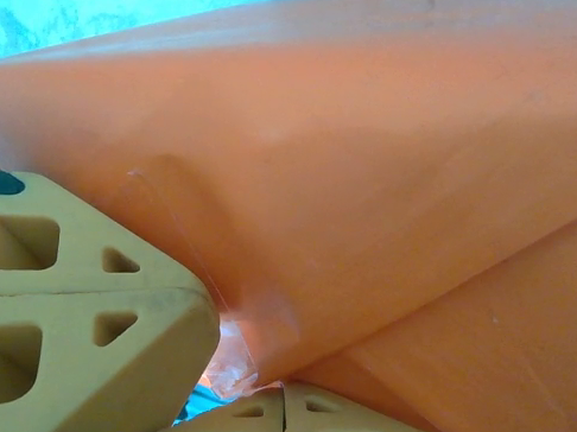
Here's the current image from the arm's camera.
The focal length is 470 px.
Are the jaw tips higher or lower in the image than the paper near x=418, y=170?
Lower.
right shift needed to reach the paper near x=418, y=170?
Yes.
